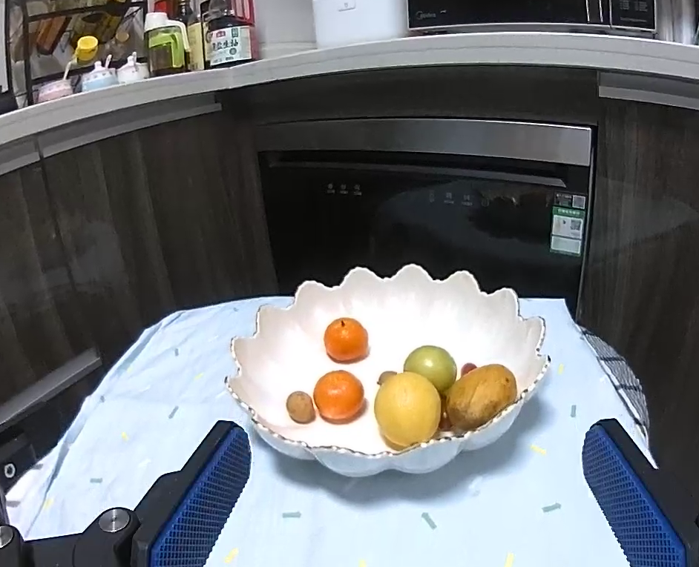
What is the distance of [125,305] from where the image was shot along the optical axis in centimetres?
71.7

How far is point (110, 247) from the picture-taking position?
2.209 feet

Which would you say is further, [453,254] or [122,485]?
[453,254]

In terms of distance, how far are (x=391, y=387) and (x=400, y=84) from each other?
1.484 ft

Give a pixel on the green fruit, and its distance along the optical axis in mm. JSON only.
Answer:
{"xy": [431, 369], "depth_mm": 387}

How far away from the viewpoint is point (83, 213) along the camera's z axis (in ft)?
2.034

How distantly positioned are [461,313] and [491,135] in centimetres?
25.5

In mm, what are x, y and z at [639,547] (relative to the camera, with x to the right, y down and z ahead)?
(58, 55, 68)

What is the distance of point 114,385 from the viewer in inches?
18.53

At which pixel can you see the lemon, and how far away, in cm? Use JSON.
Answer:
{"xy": [405, 408], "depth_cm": 34.0}

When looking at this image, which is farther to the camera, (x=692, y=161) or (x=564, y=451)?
(x=692, y=161)

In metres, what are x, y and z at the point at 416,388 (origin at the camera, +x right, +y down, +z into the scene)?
(0.052, 0.082, 0.348)

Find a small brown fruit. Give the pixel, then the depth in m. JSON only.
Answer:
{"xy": [298, 405], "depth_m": 0.391}

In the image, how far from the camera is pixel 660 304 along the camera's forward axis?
1.671 ft

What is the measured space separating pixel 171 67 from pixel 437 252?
0.709 meters

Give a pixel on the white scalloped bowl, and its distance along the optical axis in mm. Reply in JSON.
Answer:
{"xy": [289, 333], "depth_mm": 481}

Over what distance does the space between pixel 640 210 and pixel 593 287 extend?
0.428 feet

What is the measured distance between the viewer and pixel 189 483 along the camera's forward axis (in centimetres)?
8.8

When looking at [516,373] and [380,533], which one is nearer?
[380,533]

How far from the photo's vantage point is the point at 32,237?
0.555 metres

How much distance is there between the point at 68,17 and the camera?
789 mm
